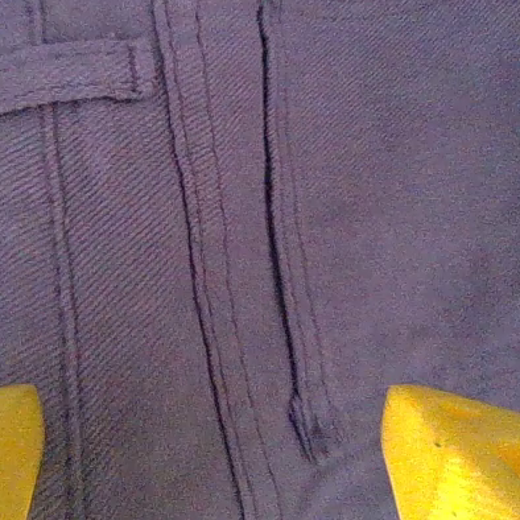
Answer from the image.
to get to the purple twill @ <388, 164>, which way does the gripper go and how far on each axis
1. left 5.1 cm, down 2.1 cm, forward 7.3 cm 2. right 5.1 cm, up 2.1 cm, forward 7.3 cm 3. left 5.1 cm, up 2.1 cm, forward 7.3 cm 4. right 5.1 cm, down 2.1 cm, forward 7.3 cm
2
